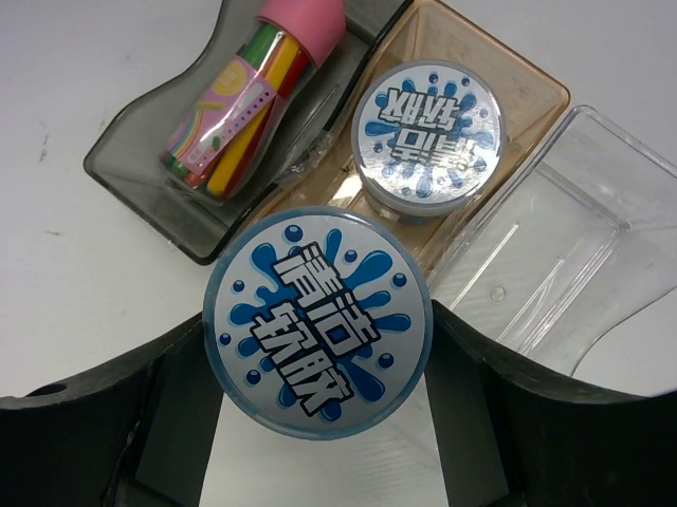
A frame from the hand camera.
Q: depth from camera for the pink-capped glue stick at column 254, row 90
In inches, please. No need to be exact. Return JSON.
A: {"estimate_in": 8}
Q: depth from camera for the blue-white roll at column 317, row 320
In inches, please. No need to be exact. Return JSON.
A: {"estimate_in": 4}
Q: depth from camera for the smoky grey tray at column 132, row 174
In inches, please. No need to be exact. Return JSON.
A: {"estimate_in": 8}
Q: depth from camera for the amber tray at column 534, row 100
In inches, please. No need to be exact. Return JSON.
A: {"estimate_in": 7}
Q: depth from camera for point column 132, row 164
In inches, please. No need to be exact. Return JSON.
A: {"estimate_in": 8}
